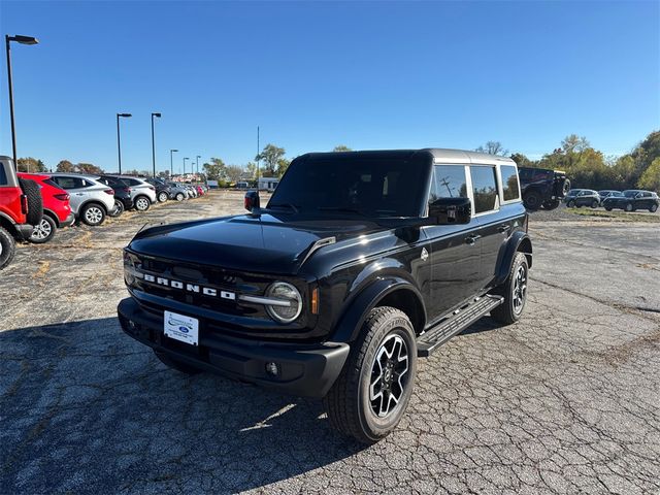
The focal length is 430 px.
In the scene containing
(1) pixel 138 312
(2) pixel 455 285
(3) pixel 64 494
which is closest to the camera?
(3) pixel 64 494

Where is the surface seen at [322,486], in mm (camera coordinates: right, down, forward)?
(-43, 1320, 2387)

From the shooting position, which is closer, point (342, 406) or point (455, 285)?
point (342, 406)

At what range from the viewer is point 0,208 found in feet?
25.3

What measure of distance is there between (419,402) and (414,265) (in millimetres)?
1081

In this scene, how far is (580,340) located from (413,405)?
254cm

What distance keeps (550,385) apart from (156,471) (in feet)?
10.1

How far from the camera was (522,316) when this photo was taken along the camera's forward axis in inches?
219

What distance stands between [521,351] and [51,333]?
4.90 meters

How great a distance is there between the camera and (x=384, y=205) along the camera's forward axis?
3609 mm

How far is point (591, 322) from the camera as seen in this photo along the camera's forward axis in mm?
5344

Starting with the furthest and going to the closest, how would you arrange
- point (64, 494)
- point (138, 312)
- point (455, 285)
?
1. point (455, 285)
2. point (138, 312)
3. point (64, 494)

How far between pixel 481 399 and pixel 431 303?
831mm

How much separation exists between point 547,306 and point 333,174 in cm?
386

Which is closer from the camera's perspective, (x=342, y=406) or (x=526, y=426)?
(x=342, y=406)

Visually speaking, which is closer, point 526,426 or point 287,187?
point 526,426

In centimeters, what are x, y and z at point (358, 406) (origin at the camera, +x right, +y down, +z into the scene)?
(17, 93, 251)

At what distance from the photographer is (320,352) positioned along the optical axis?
2.30m

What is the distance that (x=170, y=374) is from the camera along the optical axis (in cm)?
369

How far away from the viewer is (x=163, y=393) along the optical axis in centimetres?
338

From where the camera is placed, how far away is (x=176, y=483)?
2381mm

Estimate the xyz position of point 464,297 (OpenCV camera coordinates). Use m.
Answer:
(1.27, 0.47, 4.07)

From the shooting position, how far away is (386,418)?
2789 millimetres
